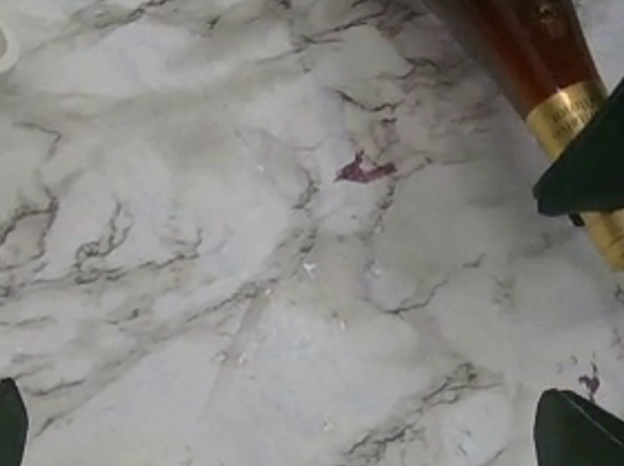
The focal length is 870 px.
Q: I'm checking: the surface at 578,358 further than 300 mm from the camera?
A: Yes
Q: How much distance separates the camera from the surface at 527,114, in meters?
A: 0.319 m
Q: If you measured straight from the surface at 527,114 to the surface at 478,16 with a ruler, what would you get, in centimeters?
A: 4.1 cm
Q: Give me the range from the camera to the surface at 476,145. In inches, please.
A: 15.5 in
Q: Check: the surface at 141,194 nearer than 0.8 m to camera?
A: Yes
